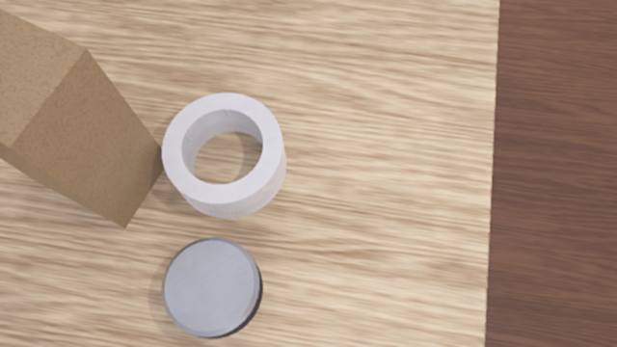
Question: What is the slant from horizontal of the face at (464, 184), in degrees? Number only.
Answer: 0

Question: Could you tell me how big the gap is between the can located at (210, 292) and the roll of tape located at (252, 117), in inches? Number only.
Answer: 1

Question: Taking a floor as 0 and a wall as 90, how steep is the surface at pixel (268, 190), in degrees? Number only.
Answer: 90

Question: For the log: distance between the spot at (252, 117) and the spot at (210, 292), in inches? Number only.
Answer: 6

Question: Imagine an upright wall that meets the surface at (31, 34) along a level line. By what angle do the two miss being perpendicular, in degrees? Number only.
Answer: 0

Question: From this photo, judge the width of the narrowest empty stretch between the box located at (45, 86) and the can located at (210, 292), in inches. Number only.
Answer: 3

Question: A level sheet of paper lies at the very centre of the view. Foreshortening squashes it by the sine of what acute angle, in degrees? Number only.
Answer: 69

